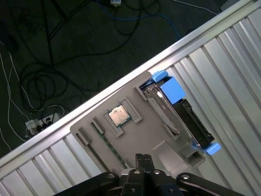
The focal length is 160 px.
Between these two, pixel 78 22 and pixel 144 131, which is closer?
pixel 144 131

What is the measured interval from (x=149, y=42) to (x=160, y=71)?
1.033 m

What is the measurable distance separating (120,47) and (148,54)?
205 millimetres

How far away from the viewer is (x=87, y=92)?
3.733ft

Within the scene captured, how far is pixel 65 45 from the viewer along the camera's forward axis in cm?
113.3

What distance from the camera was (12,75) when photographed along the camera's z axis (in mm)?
1139

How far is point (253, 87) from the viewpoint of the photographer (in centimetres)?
35.4

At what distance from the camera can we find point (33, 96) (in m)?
1.141

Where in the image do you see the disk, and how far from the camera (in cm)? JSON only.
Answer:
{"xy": [179, 114], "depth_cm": 19.4}

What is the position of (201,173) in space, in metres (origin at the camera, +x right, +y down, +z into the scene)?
(0.157, 0.163, 0.353)

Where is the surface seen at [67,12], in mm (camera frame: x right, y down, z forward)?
(-447, -613, 1126)

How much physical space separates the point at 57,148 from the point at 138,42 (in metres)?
0.976

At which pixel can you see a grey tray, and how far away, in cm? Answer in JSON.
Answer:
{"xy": [138, 135], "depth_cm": 33.9}

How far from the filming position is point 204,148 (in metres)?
0.193

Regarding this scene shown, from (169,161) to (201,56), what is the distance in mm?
236

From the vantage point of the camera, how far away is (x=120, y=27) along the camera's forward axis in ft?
3.742

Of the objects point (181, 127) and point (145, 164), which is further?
point (181, 127)

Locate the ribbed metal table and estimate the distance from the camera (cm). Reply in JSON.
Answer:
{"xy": [228, 65], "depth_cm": 35.2}

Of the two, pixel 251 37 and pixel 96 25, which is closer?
pixel 251 37

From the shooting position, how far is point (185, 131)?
0.656ft
